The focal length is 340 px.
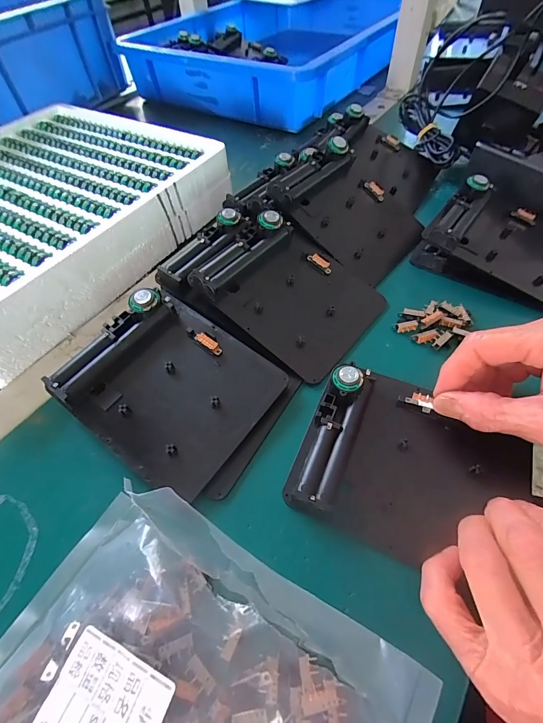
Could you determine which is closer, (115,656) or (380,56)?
(115,656)

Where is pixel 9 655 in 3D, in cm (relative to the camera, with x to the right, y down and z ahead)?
(-12.0, 13.5, 15.5)

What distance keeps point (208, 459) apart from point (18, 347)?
0.568 ft

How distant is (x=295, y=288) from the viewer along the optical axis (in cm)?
28.7

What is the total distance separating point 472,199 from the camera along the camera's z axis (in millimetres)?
323

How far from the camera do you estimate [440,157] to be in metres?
0.40

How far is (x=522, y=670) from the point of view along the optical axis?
12.9cm

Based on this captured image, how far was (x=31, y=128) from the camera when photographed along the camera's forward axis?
43.1 centimetres

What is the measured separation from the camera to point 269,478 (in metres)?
0.21

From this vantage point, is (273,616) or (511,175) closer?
(273,616)

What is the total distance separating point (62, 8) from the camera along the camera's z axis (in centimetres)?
48.3

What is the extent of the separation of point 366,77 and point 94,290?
0.65 meters

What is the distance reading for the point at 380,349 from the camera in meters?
0.27

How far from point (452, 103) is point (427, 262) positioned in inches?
16.03

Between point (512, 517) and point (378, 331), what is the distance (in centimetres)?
15.4

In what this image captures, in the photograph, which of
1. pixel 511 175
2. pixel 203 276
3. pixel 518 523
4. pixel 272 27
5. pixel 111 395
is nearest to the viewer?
pixel 518 523

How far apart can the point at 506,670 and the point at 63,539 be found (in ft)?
0.72

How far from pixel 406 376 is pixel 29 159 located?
0.46 m

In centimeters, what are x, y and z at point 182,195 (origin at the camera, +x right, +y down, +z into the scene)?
(-8.8, -16.5, 33.6)

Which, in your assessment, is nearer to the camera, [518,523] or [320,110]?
[518,523]

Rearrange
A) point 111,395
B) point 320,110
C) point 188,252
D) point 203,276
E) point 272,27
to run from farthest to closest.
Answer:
1. point 272,27
2. point 320,110
3. point 188,252
4. point 203,276
5. point 111,395

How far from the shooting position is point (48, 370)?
0.873 feet

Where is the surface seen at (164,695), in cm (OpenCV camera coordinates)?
(-4.0, 12.5, 12.7)
